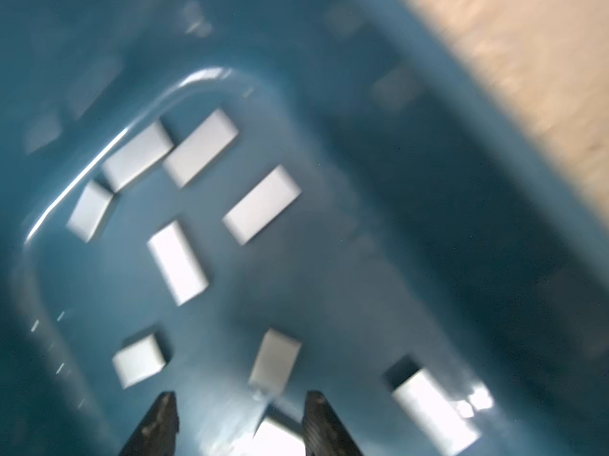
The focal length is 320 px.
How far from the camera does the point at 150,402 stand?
118 millimetres

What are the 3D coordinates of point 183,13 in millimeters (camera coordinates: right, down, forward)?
(-39, -64, 98)

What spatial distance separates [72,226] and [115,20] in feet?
0.24

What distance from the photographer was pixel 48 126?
0.10 m

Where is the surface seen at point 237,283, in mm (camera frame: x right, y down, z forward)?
(-26, 19, 119)

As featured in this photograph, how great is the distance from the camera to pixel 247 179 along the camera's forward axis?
0.389 feet

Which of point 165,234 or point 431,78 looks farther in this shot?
point 165,234

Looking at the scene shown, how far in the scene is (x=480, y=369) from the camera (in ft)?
0.39

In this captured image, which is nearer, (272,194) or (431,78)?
(431,78)

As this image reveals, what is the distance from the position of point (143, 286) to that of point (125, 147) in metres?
0.05

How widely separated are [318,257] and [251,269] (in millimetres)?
25

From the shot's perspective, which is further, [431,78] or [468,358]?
[468,358]

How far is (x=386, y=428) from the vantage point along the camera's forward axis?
119 millimetres

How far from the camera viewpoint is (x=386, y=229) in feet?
0.39

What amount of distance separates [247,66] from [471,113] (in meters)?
0.09

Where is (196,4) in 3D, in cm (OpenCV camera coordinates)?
(-3.4, -6.6, 9.7)

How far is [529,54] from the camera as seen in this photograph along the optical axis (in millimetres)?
121

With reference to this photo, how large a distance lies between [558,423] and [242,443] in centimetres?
10.0

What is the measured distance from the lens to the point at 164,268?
0.12 metres

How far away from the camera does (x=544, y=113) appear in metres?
0.12

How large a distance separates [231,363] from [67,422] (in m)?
0.07
